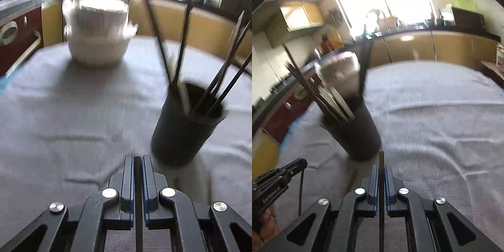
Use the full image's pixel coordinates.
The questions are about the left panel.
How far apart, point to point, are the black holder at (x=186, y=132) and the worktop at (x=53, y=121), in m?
They're about 0.206 m apart.
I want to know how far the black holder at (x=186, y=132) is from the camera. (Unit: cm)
I'd say 17.9 cm.
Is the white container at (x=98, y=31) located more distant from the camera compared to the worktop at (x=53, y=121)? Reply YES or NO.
YES
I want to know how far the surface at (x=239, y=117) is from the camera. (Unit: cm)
Close to 32.9 cm.
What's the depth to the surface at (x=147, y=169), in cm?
10.1 cm, roughly.
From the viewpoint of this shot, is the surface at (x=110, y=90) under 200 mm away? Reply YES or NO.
NO
